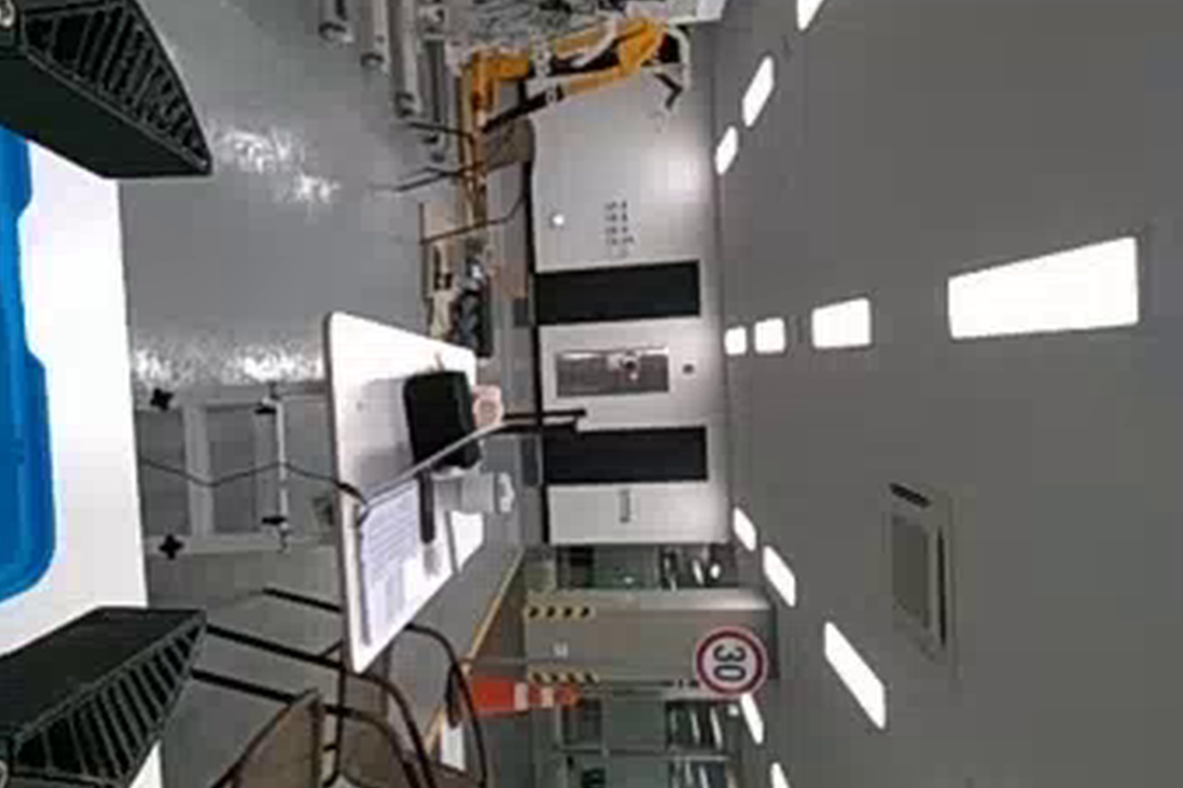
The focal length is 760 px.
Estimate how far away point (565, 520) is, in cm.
829.0
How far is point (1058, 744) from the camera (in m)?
2.77
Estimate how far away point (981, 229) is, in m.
3.18
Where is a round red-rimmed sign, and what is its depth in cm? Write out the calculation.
Position in the image: (729, 663)
Edge pixels: (698, 661), (768, 661)
Span in the image = 768 - 698 = 70 px
True span ~ 43.8 cm
Distance = focal length * true span / span in the image = 760 * 43.8 / 70 = 475.5 cm
